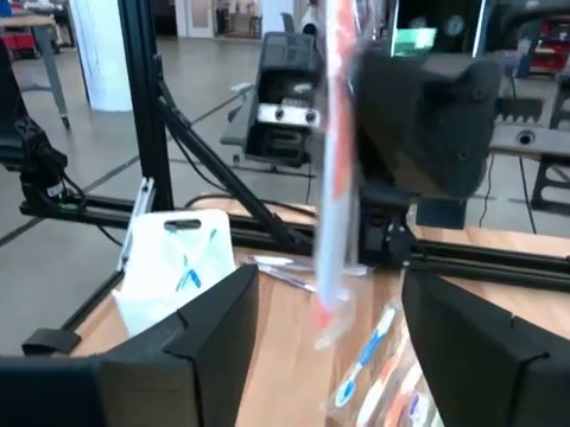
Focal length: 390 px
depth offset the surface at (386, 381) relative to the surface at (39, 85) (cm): -367
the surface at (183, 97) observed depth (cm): 436
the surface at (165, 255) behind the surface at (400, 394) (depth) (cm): 14
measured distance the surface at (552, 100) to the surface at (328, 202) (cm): 12
